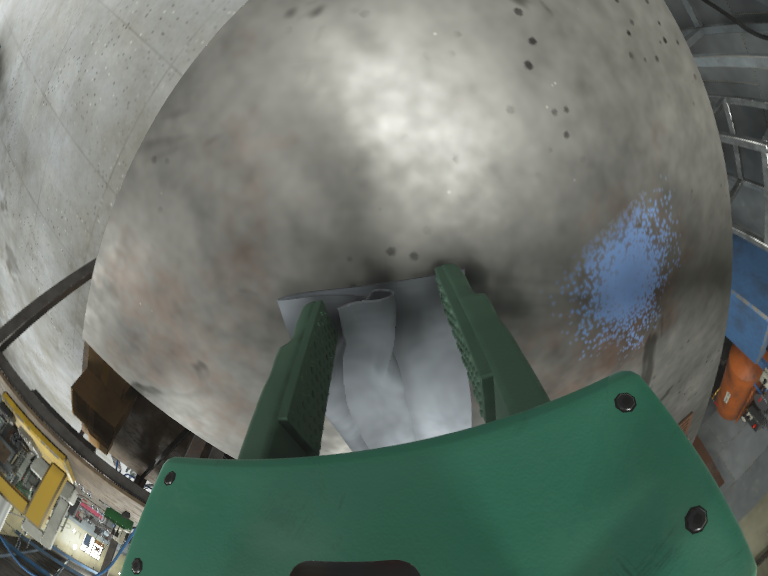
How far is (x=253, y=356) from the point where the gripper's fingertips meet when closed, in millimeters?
89

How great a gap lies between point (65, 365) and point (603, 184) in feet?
10.510

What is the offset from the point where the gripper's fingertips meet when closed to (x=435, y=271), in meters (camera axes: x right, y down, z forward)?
(0.023, -0.010, -0.017)

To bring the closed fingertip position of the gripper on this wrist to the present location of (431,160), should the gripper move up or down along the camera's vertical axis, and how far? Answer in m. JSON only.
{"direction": "up", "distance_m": 0.057}

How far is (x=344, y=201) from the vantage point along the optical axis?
0.404 ft

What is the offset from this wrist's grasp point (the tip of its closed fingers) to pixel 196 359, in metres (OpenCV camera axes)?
(-0.125, 0.045, 0.018)

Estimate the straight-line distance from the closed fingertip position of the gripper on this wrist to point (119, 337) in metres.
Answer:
0.205

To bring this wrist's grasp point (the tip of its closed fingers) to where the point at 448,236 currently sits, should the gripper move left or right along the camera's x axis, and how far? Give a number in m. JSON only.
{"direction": "right", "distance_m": 0.030}

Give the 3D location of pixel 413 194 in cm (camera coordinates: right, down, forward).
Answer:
(1.3, -4.0, 12.2)

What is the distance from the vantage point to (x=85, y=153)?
0.747 m

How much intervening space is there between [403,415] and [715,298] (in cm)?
32.4

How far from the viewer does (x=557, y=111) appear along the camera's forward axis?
0.102m

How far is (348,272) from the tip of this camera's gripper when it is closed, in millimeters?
21

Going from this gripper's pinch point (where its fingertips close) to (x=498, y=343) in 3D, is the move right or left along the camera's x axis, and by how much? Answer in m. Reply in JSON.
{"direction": "right", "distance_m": 0.032}

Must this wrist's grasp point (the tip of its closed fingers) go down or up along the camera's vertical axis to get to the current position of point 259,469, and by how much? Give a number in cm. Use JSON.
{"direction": "down", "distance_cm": 3.2}

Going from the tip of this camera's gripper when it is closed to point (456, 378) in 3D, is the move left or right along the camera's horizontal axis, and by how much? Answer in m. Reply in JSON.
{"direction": "right", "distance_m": 0.045}

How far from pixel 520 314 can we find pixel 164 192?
0.663 feet

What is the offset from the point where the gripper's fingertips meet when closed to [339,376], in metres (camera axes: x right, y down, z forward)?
(-0.026, 0.049, 0.019)

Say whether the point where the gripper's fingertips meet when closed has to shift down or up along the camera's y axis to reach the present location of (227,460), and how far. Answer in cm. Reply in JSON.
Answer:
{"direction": "down", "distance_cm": 3.5}

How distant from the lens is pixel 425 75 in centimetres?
9.8
